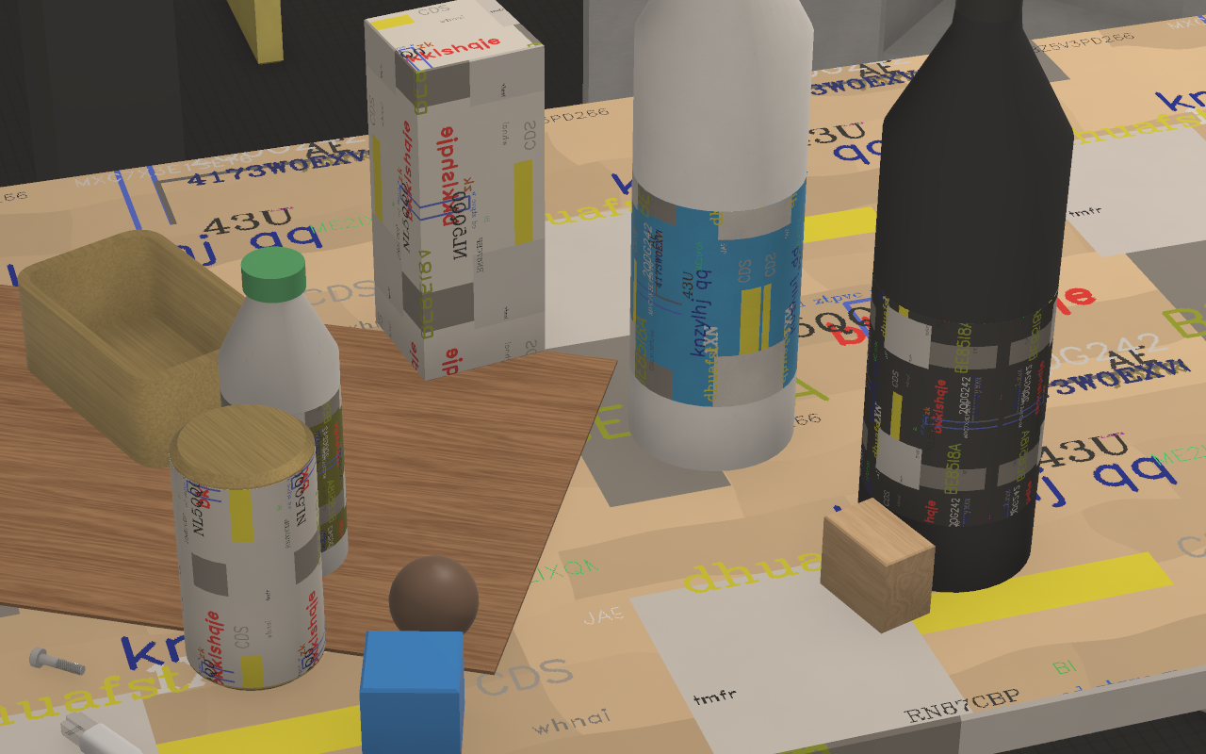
Q: Distance of the can seen at (248,546) from the lens? Answer in feet. A rough figure will do.
A: 4
Q: Distance from the can seen at (248,546) to the block seen at (877,565)? Answer in feet. A rough figure will do.
A: 1
Q: 2.3 feet: is the bolt seen at (44,659) farther than that from the camera? Reply YES or NO.
A: YES.
Q: For this image, determine the depth of the block seen at (877,565). Answer in feet. A rough figure will do.
A: 5
Q: Based on this photo, what's the distance between the box seen at (457,184) and the bolt seen at (44,659)? Answer in feet. A rough figure will do.
A: 1
Q: What's the z-distance of the box seen at (457,184) from the camera? Answer in feet. A rough figure will do.
A: 5
